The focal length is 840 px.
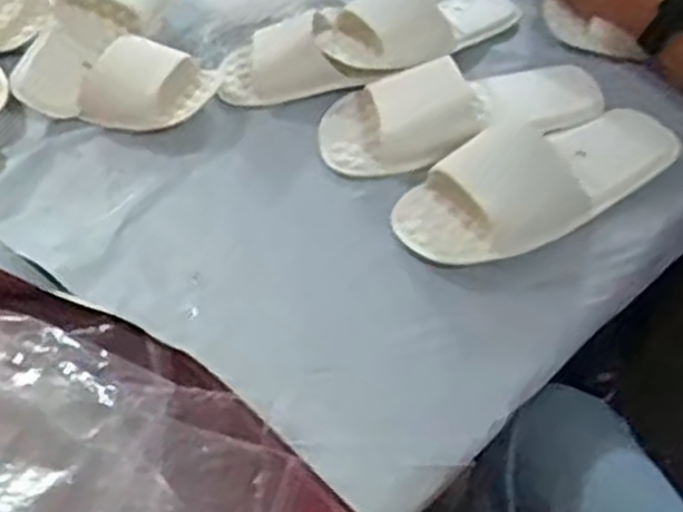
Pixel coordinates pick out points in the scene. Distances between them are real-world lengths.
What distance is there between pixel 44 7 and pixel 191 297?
0.374 m

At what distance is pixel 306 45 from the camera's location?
77.7cm

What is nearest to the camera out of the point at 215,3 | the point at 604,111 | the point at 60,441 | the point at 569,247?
the point at 60,441

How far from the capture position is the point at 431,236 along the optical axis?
2.293 ft

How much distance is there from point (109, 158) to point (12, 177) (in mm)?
86

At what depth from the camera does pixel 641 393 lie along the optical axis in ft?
3.014

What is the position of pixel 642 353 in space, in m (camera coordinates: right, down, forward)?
(0.323, 0.105, 0.909)

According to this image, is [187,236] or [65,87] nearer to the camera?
[187,236]

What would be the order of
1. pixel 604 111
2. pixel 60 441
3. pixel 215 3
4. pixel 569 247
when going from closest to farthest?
pixel 60 441, pixel 569 247, pixel 604 111, pixel 215 3

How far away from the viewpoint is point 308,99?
801 mm

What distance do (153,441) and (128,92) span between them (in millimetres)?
353

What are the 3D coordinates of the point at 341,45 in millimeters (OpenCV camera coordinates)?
(0, -204, 814)

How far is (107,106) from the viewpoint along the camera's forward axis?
31.31 inches

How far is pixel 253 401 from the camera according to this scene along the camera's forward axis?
2.023 ft

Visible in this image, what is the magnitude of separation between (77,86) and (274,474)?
0.436 m

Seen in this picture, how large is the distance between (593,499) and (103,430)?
0.370m

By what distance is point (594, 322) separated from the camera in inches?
27.03

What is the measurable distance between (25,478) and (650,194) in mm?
555

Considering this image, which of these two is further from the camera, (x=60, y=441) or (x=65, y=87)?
(x=65, y=87)

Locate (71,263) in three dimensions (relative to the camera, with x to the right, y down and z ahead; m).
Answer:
(-0.227, 0.006, 0.700)

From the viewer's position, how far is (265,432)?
60.4 centimetres

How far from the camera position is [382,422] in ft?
2.015

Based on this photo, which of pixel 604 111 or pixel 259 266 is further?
pixel 604 111
